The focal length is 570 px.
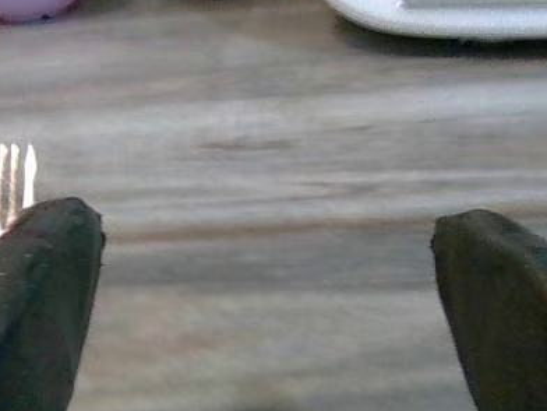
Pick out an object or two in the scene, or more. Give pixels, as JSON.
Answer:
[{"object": "fork", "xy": [2, 192]}]

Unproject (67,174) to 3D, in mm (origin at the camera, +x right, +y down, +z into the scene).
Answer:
(-95, -14, 256)

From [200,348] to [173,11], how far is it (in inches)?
16.18

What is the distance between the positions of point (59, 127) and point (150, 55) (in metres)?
0.126

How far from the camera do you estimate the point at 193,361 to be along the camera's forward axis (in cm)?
16.1

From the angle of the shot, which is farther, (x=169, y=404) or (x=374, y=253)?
(x=374, y=253)

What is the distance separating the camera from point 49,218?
8.5 centimetres

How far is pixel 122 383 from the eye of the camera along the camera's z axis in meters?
0.154

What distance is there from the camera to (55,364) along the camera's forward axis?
0.074 metres

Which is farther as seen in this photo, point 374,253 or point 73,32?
point 73,32

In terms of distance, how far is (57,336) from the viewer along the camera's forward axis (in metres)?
0.075

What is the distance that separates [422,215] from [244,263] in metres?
0.071

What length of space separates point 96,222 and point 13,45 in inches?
16.43

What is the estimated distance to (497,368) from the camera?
0.276ft

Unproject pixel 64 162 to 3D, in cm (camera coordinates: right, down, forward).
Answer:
(-10.0, -2.0, 26.6)

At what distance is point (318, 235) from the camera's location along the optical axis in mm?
210

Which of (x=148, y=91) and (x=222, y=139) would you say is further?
(x=148, y=91)

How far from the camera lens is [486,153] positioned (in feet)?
0.850
